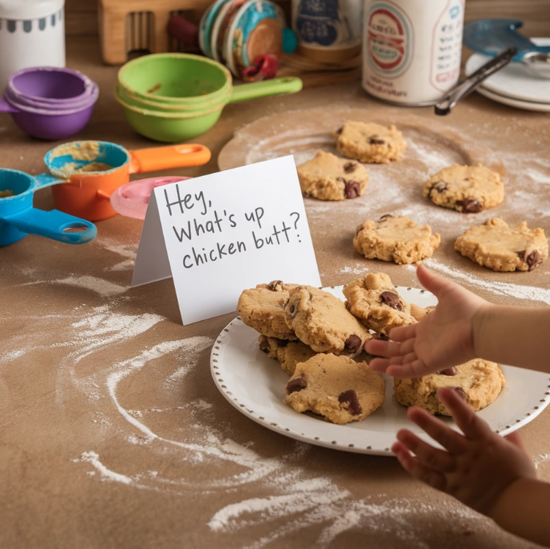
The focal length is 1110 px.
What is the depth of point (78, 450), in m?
0.697
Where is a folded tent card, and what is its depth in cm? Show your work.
Position in the image: (226, 236)
Edge pixels: (134, 269), (304, 209)
Apparent span = sqrt((304 - 134)**2 + (269 - 209)**2) = 180 px
Real span ~ 13.1 cm
Distance from the camera = focal length * real span / apparent span = 1110 * 13.1 / 180 = 80.8 cm
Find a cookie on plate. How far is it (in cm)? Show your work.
Position in the image: (459, 377)
Edge pixels: (396, 395), (503, 379)
Apparent span = sqrt((503 - 396)**2 + (395 - 379)**2) = 108 px
Real span ~ 6.8 cm
Distance from the camera = focal length * real span / apparent span = 1110 * 6.8 / 108 = 69.9 cm
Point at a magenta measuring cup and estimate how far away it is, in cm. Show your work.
Position in the image: (139, 195)
Edge pixels: (113, 208), (190, 177)
Apparent span = sqrt((190 - 113)**2 + (208 - 177)**2) = 83 px
Real span ~ 6.4 cm
Distance from the camera = focal length * real span / apparent span = 1110 * 6.4 / 83 = 85.6 cm
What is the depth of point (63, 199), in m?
0.903
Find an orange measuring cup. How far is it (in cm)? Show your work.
Position in the image: (108, 172)
Edge pixels: (52, 187), (208, 149)
Apparent span = sqrt((208 - 52)**2 + (187 - 149)**2) = 161 px
Real span ~ 13.3 cm
Distance from the camera = focal length * real span / apparent span = 1110 * 13.3 / 161 = 91.7 cm
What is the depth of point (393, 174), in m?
1.006
